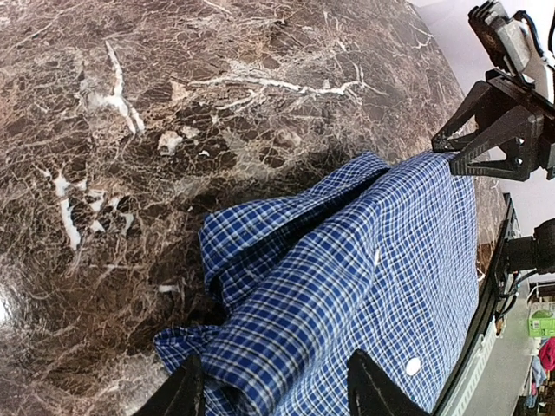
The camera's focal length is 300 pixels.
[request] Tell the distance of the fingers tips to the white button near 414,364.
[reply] 131 millimetres in a straight line.
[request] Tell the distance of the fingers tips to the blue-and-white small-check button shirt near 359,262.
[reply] 69 millimetres in a straight line.
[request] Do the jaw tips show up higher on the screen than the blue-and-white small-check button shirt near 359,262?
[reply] No.
